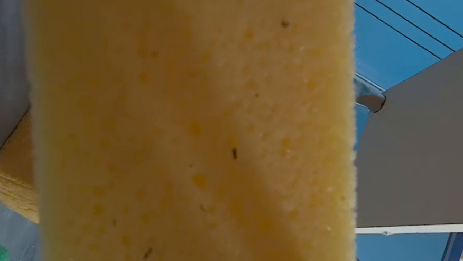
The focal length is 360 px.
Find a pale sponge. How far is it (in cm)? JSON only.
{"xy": [191, 66], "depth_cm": 7.3}
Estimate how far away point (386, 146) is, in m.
0.452
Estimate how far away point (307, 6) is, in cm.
7.5
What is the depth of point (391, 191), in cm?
40.5
